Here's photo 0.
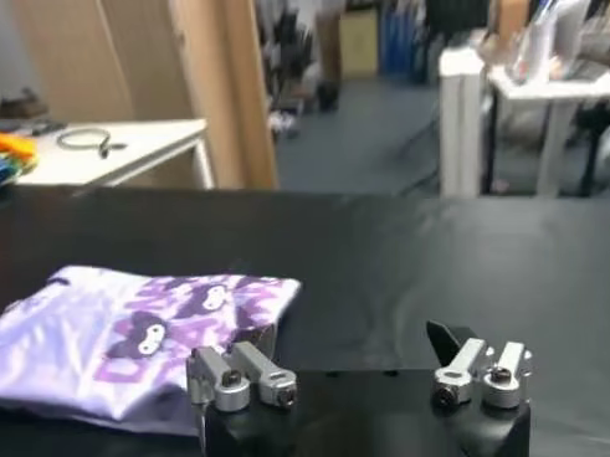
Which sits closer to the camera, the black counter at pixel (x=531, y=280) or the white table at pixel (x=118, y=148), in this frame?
The black counter
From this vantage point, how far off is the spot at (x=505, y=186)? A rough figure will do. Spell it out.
Two hundred thirty-six centimetres
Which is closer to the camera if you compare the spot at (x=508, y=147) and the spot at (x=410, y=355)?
The spot at (x=410, y=355)
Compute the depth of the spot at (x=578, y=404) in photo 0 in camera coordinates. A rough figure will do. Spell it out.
Twenty-eight centimetres
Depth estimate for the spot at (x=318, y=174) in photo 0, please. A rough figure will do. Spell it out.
Three hundred fourteen centimetres
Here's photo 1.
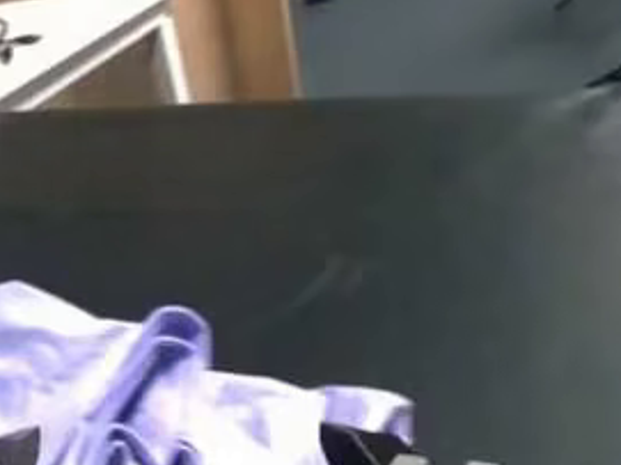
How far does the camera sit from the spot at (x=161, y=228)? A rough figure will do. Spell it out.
Forty-nine centimetres
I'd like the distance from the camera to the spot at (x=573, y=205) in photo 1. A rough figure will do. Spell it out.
Forty-four centimetres
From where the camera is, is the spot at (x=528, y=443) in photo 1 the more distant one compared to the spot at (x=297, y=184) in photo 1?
No
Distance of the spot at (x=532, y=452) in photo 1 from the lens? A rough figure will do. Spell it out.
Thirty centimetres
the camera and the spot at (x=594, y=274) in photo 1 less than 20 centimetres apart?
No
